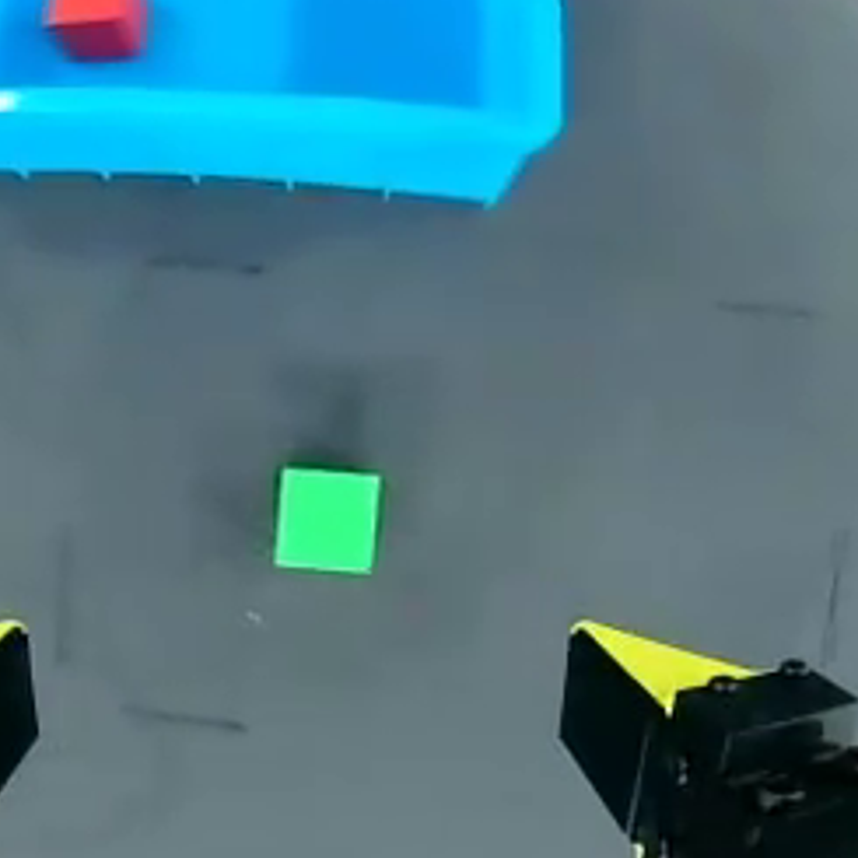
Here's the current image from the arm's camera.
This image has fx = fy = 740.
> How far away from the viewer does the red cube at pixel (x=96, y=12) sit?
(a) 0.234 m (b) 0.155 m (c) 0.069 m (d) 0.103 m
a
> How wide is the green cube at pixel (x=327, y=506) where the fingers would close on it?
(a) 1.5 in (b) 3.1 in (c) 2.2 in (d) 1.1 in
d
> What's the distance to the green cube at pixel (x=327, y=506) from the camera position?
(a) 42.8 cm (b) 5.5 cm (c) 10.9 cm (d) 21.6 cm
d
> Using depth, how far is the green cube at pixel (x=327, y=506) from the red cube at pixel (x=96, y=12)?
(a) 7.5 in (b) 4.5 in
a
